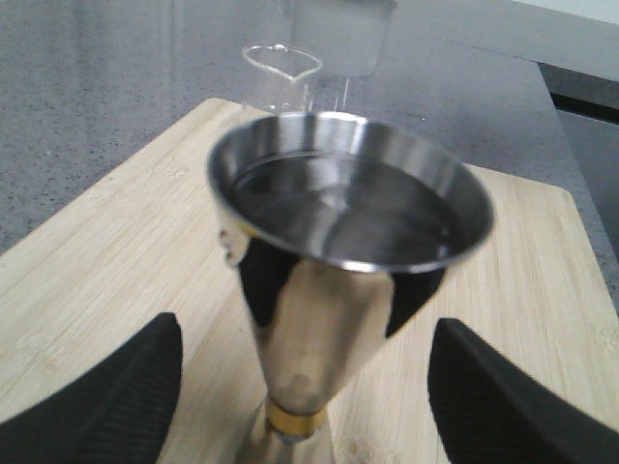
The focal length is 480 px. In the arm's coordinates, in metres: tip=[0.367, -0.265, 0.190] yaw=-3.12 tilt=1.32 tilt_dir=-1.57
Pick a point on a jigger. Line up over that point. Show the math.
Jigger: at (349, 215)
Where the gripper would land: (308, 347)
Offset right in the image ≈ 0.004 m
Offset up in the image ≈ 0.010 m
Image right, in the arm's axes = (cos(yaw), sin(yaw)) = (cos(-3.12), sin(-3.12)) = (-1.000, -0.022)
Image up, in the arm's axes = (-sin(yaw), cos(yaw)) = (0.022, -1.000)
Move = offset right × image right + offset up × image up = 0.004 × (-1.000, -0.022) + 0.010 × (0.022, -1.000) = (-0.004, -0.010) m
New position = tip + move = (0.367, -0.265) + (-0.004, -0.010) = (0.363, -0.275) m
Length of the move = √((-0.004)² + (-0.010)²) = 0.011 m
Lined up before moving (within 0.02 m)? 0.011 < 0.02, so yes
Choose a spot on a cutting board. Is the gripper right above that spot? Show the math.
Cutting board: at (130, 253)
Where the gripper would land: (308, 347)
Offset right in the image ≈ -0.077 m
Offset up in the image ≈ 0.094 m
Image right, in the arm's axes = (cos(yaw), sin(yaw)) = (cos(-3.12), sin(-3.12)) = (-1.000, -0.022)
Image up, in the arm's axes = (-sin(yaw), cos(yaw)) = (0.022, -1.000)
Move = offset right × image right + offset up × image up = -0.077 × (-1.000, -0.022) + 0.094 × (0.022, -1.000) = (0.079, -0.092) m
New position = tip + move = (0.367, -0.265) + (0.079, -0.092) = (0.446, -0.357) m
Length of the move = √(0.079² + (-0.092)²) = 0.121 m
Lined up (within 0.02 m)? 0.121 ≥ 0.02, so no
